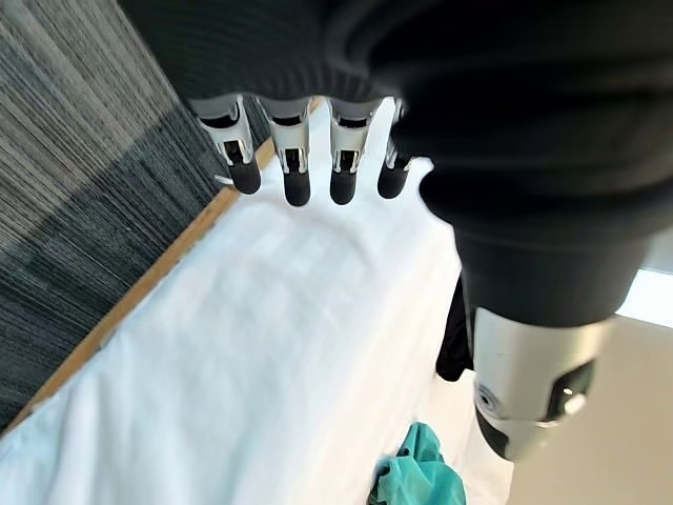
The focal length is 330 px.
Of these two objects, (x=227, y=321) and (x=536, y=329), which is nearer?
(x=536, y=329)

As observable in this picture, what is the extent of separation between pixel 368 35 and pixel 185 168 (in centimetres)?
69.6

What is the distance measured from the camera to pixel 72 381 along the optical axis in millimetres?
314

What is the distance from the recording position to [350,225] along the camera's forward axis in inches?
16.08

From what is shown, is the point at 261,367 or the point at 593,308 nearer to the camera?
the point at 593,308

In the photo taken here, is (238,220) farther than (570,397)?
Yes

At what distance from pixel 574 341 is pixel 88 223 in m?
0.654

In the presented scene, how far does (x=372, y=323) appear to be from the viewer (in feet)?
1.196

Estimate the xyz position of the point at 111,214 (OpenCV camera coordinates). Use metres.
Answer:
(-0.389, -0.096, 0.555)

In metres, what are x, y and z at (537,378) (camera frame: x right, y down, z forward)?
(0.045, 0.025, 0.077)

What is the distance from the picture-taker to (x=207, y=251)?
1.270 ft

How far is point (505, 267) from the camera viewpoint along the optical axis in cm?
6.4

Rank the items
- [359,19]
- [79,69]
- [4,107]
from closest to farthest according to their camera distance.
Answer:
[359,19], [4,107], [79,69]

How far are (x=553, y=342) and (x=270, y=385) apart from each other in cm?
29.2

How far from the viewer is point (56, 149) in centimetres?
46.5

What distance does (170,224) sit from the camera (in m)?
0.654

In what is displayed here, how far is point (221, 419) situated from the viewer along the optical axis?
0.302 meters

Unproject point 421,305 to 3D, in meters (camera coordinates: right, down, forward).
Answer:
(0.096, 0.042, 0.408)

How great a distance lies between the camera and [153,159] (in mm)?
590

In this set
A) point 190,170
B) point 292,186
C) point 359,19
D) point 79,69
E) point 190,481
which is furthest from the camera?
point 190,170

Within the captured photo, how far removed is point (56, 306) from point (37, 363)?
9.6 centimetres

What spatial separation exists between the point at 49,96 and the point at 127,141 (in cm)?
11.3

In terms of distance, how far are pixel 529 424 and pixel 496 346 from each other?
0.027m
